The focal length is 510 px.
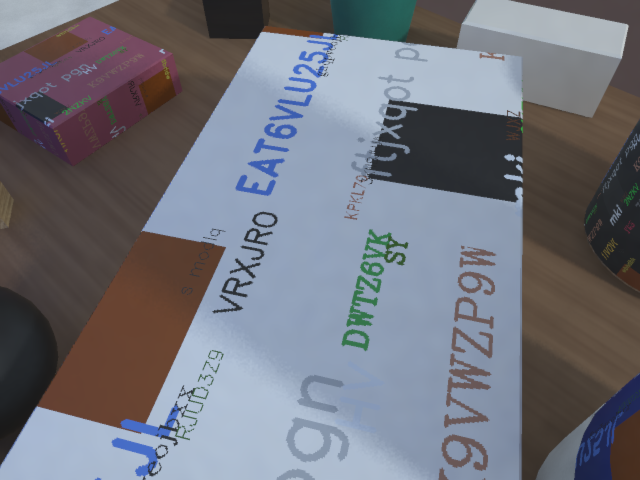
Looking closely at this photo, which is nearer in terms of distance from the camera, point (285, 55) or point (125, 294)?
point (125, 294)

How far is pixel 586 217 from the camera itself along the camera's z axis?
238 millimetres

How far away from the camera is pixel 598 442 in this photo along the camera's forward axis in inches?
5.10

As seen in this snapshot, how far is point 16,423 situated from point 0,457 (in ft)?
0.086

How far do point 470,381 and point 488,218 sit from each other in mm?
57

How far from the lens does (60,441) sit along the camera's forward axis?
122 mm

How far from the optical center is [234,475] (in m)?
0.117

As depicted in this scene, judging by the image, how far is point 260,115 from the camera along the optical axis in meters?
0.199

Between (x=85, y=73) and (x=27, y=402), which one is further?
(x=85, y=73)

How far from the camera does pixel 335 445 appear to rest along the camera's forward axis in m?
0.121

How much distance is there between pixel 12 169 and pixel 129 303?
0.588ft

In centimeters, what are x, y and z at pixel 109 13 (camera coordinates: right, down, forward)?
(-15.6, -16.8, 37.8)

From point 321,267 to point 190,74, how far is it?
0.225m

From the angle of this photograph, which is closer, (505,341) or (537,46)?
(505,341)

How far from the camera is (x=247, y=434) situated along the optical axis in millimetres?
123

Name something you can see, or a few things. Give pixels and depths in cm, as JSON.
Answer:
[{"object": "box", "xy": [84, 88], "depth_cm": 27.4}]

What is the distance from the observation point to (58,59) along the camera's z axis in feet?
0.957

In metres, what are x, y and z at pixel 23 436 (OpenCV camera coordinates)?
(-0.072, 0.048, 0.123)
